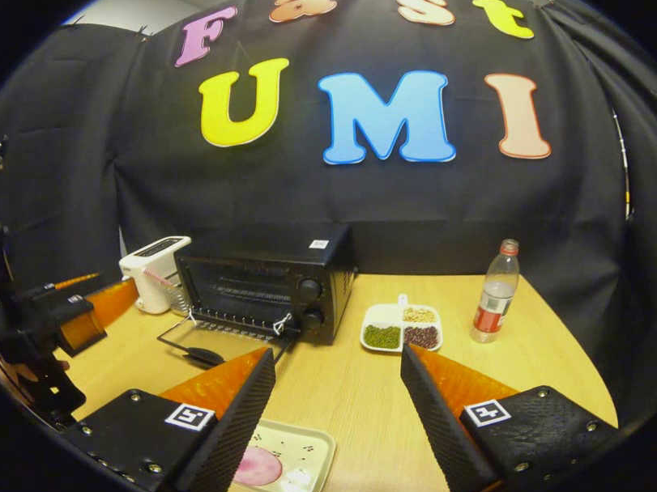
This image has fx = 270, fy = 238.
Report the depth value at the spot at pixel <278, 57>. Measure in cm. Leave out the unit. 55.2
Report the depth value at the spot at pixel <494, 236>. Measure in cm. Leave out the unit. 57.8
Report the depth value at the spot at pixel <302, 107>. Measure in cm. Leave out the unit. 59.3
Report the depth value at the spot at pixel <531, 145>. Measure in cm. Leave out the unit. 47.0
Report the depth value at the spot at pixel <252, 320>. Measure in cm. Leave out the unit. 45.9
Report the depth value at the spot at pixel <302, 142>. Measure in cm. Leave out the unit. 62.6
